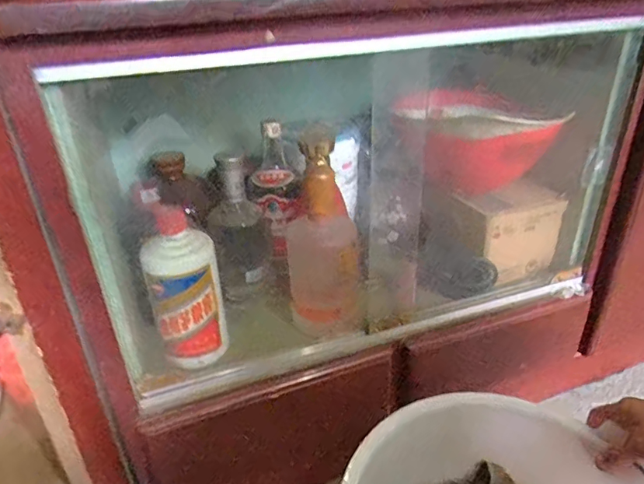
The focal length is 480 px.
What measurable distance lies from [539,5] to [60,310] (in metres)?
0.557

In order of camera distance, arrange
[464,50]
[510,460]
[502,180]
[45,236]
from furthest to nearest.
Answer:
[502,180] > [464,50] > [510,460] > [45,236]

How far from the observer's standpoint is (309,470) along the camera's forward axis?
648mm

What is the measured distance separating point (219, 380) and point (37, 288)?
0.219m

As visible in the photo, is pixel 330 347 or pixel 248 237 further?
pixel 248 237

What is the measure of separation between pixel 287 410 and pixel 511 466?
281 mm

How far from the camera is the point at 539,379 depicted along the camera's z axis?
28.84 inches

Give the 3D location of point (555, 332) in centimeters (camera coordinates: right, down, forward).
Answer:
(33.3, 12.9, 68.3)

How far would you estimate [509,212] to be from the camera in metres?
0.642

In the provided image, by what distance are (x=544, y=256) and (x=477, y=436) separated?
275mm

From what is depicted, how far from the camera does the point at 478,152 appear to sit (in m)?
0.618

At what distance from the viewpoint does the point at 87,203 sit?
409 mm

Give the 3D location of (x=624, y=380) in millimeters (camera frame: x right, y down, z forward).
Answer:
(521, 239, 828)

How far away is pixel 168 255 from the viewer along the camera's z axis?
49.5 cm

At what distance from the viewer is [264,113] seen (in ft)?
2.493

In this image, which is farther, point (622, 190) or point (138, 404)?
point (622, 190)

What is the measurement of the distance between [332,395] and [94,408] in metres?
0.297

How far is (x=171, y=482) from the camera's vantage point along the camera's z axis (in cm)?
61.6

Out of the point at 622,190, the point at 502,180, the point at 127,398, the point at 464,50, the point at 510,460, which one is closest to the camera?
the point at 127,398

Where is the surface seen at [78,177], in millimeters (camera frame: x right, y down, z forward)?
(-201, -54, 397)

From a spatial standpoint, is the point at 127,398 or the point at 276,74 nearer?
the point at 127,398

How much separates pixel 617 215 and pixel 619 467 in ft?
1.740

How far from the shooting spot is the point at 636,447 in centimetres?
44.4
